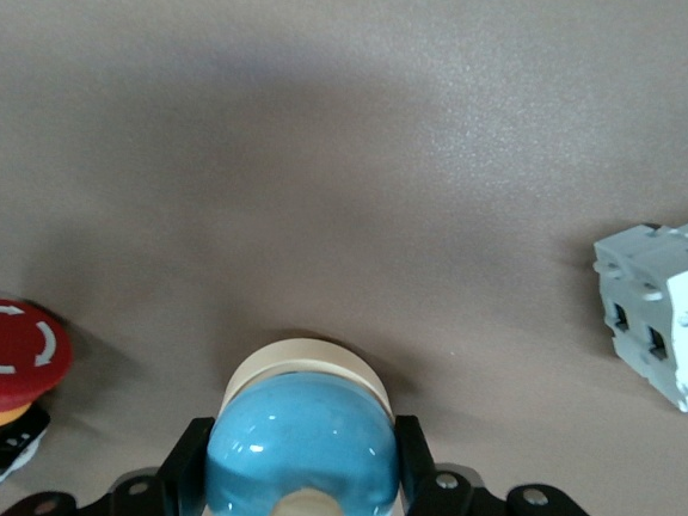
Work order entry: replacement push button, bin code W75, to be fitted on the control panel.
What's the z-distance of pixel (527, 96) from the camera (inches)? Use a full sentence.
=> Along the camera's viewing axis, pixel (527, 96) is 5.1 in out.
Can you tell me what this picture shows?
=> A black gripper is holding a glossy blue and cream rounded object over a plain greyish-beige surface, with a red emergency-stop-style button at the left edge and a pale grey block-like component at the right.
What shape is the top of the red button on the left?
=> It looks round, though part of it is cut off by the edge of the photo.
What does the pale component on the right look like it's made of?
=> It looks like it's made of plastic.
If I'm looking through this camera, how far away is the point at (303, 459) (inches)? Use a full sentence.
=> Seen from the camera, the point at (303, 459) lies at a depth of 4.6 in.
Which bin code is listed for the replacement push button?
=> W75
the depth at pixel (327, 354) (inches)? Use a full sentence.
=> Looking through the camera, pixel (327, 354) is about 5.6 in away.
